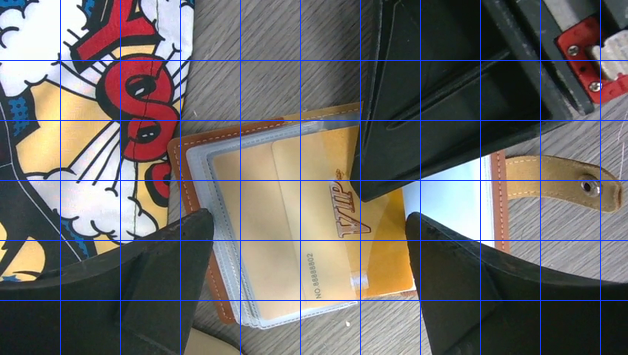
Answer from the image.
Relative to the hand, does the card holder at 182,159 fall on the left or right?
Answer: Left
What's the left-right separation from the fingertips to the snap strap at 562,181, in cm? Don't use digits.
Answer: Right: twelve centimetres
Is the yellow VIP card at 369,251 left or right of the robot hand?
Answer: Right
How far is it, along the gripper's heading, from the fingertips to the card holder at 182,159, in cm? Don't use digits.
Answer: Two centimetres
